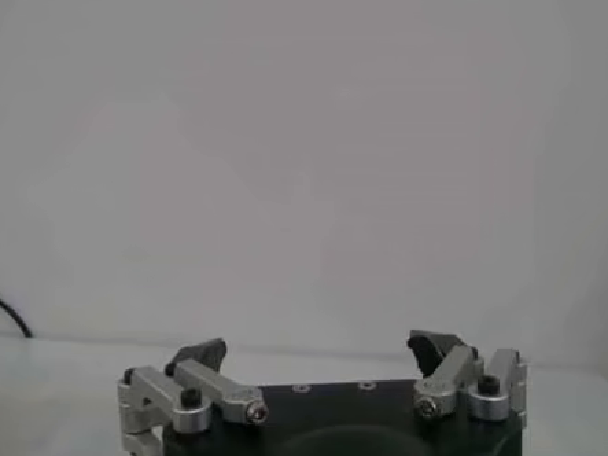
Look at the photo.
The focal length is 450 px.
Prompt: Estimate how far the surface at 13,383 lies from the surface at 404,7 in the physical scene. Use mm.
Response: 584

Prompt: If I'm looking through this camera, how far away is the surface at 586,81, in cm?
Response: 47.0

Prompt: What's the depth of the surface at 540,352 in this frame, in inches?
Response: 20.6

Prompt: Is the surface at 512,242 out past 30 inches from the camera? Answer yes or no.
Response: No

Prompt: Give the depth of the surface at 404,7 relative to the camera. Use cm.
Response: 48.2

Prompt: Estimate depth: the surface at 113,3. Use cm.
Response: 52.6

